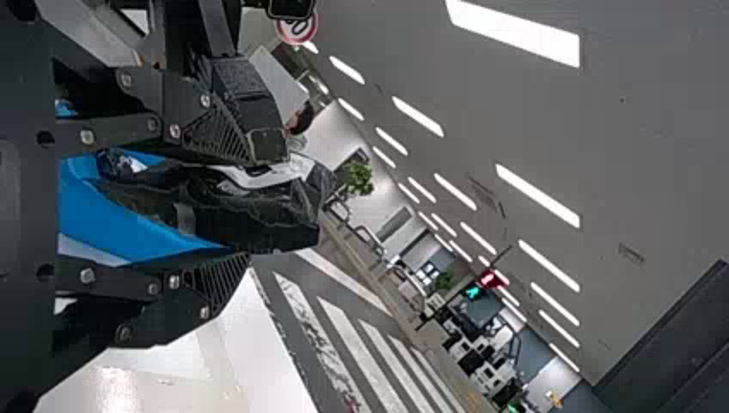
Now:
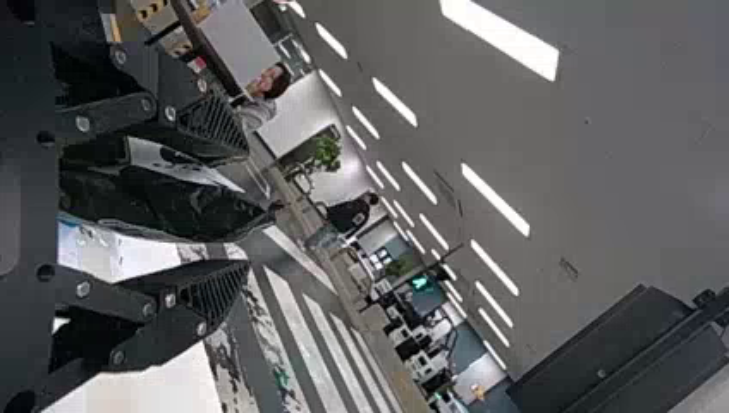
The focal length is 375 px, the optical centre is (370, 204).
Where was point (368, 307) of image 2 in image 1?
[424, 324]
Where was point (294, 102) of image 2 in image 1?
[320, 132]
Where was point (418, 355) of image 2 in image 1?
[483, 367]
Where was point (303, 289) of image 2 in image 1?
[358, 315]
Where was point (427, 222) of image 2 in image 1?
[469, 230]
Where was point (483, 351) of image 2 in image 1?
[552, 355]
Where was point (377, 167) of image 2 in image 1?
[409, 183]
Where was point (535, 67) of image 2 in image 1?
[556, 57]
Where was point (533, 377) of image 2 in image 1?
[620, 372]
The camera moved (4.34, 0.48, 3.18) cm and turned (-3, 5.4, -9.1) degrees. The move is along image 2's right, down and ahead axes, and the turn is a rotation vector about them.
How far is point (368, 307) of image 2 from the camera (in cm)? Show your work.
In image 1: (424, 324)
Lens distortion: small
With the camera's turn undone = (424, 324) rotated by (3, -5.4, 9.1) degrees = (370, 306)
Disparity in x = 370 − 368 = 2 px, too small to triangulate
Depth ≈ 715.0 cm
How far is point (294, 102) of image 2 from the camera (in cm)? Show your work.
In image 1: (320, 132)
Lens distortion: small
With the camera's turn undone = (320, 132) rotated by (3, -5.4, 9.1) degrees = (297, 100)
Disparity in x = 297 − 294 = 3 px, too small to triangulate
Depth ≈ 800.7 cm
